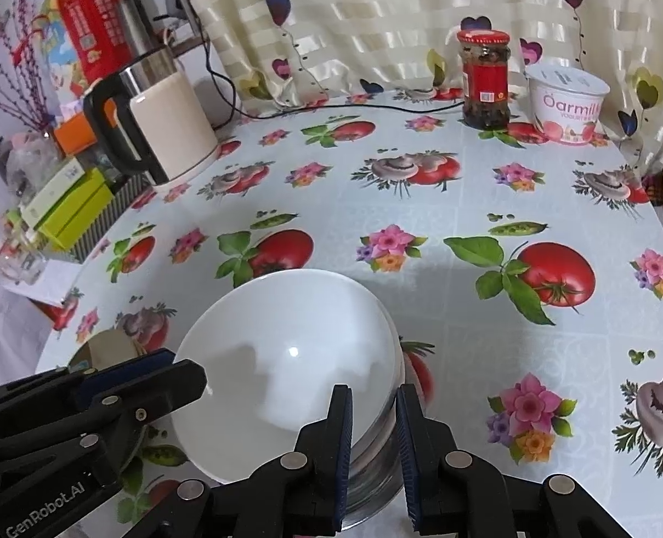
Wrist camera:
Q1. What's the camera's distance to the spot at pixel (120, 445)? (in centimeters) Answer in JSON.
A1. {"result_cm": 8.7}

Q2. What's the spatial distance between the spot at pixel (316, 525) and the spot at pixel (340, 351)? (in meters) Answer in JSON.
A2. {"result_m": 0.106}

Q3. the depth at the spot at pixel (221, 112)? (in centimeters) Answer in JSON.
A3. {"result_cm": 65.5}

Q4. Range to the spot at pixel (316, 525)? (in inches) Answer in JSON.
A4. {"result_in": 2.4}

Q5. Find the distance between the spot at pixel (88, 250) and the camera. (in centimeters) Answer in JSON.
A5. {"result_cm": 49.5}

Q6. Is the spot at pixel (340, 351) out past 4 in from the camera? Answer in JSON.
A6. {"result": true}

